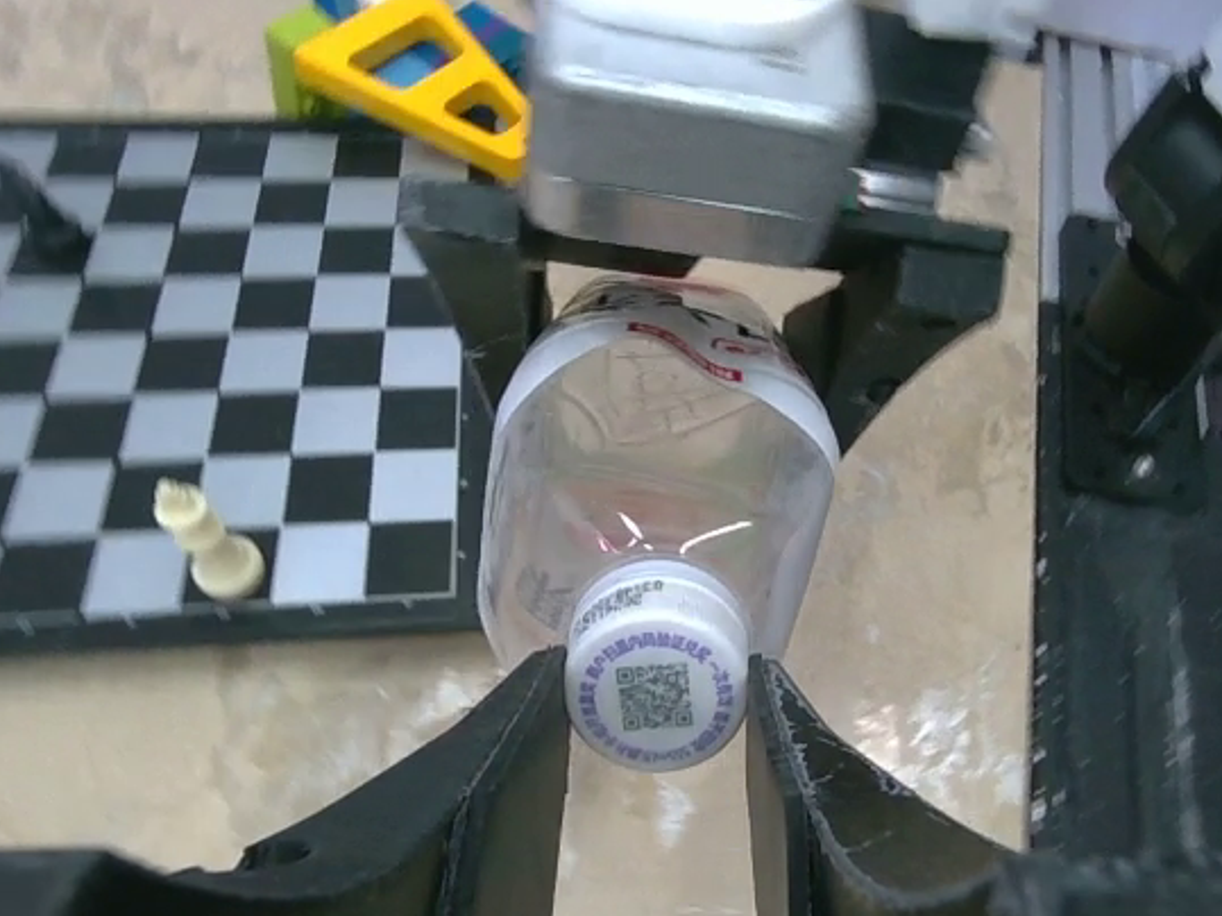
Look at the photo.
Operator: If this picture were projected onto a translucent screen, which side would the white pawn be on for someone watching from behind it: left or right?
Robot: Right.
Operator: Suppose a light puff of air blows the bottle seen at <667, 454> slightly toward the camera's left. Do the bottle seen at <667, 454> and the white pawn end up further apart or closer together?
Robot: Closer together.
Operator: A scanner reads this picture one horizontal line at a time, beginning with the bottom line. Which of the bottle seen at <667, 454> or the white cap seen at <656, 669> does it reach first?
Robot: The white cap.
Operator: If both were moved onto an empty tray, which would take up more of its surface, the bottle seen at <667, 454> or the white cap seen at <656, 669>?
Robot: The bottle.
Operator: When a scanner sweeps this picture from top to bottom, does it reach the bottle seen at <667, 454> later than the white cap seen at <656, 669>?
Robot: No.
Operator: First claim: the white pawn is nearer the camera than the white cap seen at <656, 669>. Second claim: the white cap seen at <656, 669> is nearer the camera than the white pawn. Which is false, the first claim or the second claim?
Robot: The first claim.
